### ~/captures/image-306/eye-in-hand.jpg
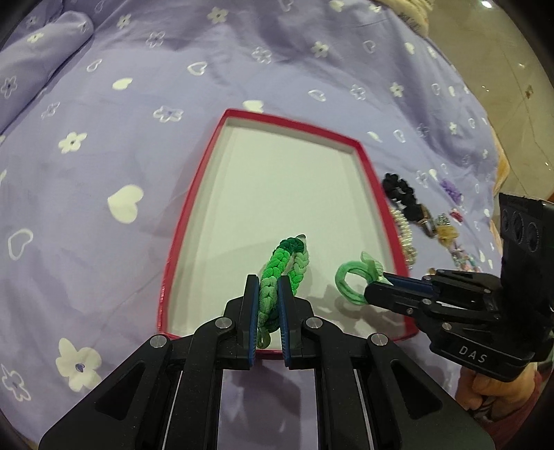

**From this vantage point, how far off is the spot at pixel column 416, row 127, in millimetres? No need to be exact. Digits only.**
461

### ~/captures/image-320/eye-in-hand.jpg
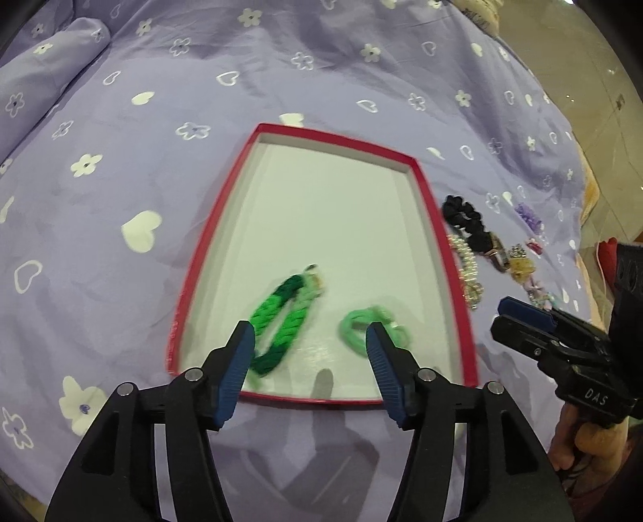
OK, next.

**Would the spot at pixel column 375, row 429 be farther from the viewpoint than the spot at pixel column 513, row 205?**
no

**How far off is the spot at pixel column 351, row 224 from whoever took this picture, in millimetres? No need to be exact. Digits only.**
238

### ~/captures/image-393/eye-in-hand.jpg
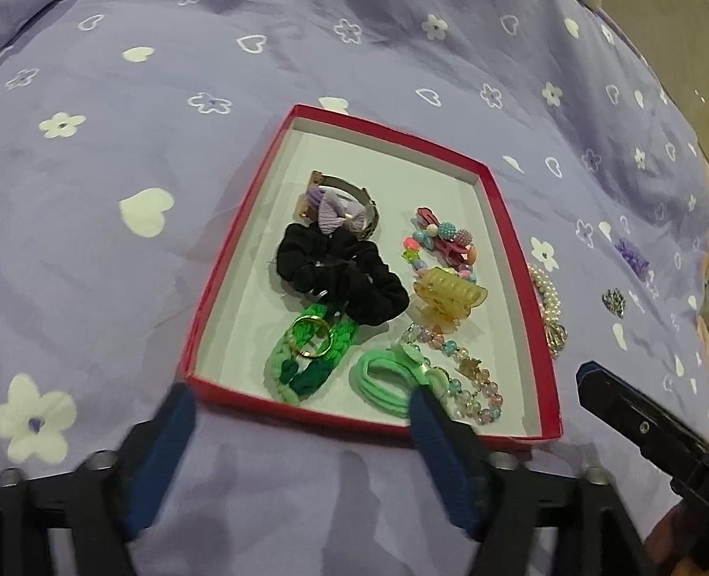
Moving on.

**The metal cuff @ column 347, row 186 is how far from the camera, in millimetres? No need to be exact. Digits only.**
279

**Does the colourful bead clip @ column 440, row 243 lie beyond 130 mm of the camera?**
yes

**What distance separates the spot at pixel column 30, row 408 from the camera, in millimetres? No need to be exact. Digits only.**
101

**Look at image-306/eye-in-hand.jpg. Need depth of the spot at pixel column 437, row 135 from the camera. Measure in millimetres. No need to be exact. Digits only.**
454

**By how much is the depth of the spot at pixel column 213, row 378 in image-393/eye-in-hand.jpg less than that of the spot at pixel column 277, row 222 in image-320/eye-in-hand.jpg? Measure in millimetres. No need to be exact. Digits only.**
60

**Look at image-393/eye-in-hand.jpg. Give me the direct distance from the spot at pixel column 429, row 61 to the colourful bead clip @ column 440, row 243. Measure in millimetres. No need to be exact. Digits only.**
356

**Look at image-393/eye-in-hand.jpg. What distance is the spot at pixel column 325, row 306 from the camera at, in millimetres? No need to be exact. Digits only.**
199

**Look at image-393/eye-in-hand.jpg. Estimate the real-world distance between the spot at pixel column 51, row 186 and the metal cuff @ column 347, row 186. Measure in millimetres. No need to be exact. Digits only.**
230

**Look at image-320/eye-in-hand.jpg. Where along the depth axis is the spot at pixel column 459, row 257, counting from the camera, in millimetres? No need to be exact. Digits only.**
257

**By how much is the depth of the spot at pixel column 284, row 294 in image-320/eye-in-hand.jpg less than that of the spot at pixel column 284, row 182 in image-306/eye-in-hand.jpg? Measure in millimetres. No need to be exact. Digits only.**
73

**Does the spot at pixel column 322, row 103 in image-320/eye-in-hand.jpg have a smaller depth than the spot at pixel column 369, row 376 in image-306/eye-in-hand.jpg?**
no

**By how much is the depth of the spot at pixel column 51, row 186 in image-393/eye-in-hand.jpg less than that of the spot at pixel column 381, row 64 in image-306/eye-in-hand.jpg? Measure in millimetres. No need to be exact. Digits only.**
203

